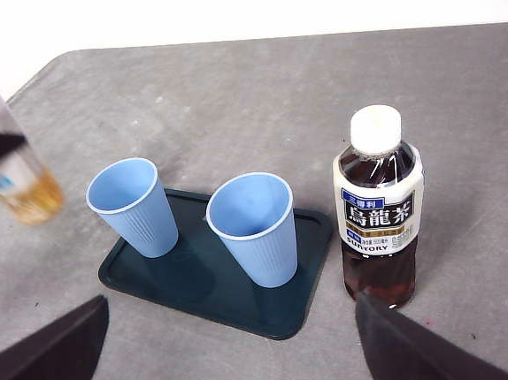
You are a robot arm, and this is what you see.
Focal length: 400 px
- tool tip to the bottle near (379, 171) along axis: 0.147 meters
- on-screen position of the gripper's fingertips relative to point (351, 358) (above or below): above
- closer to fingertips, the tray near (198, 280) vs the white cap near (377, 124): the white cap
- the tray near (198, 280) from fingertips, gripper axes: 0.038 meters to the left, 0.168 meters down, 0.293 meters forward
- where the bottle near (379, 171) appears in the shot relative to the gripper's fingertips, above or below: above
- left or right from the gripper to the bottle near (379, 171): right
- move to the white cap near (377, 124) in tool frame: 0.091 meters to the right, 0.032 meters up, 0.150 meters forward
